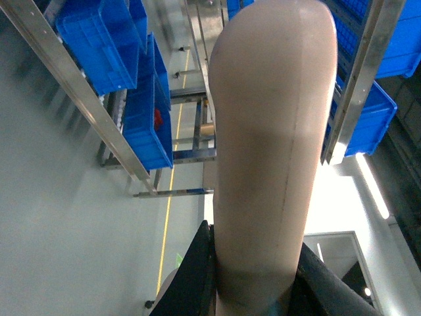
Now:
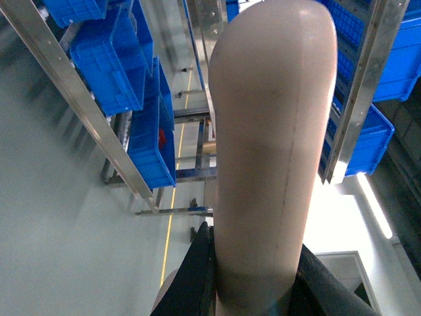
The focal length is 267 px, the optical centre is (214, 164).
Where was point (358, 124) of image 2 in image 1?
[359, 103]
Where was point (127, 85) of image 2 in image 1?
[119, 62]
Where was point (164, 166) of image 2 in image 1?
[161, 147]
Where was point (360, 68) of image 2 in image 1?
[363, 42]
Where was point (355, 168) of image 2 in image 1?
[355, 148]
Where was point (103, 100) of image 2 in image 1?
[94, 78]
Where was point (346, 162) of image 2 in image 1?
[346, 142]
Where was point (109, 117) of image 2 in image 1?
[102, 96]
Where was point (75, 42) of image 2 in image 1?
[61, 14]
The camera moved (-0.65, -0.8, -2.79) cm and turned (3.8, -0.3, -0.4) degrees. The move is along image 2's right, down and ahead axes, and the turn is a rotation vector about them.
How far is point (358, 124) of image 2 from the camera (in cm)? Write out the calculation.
In image 1: (359, 103)
Lens distortion: small
Corrected for the turn = (359, 103) rotated by (-3.8, 0.3, 0.4) degrees = (359, 122)
Shift in y = 122 − 124 = -2 px, too small to triangulate
Depth by eye ≈ 121.6 cm
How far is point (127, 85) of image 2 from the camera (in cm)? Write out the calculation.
In image 1: (119, 62)
Lens distortion: small
Corrected for the turn = (119, 62) rotated by (-3.8, 0.3, 0.4) degrees = (123, 81)
Shift in x = 123 − 127 = -4 px, too small to triangulate
Depth by eye ≈ 106.2 cm
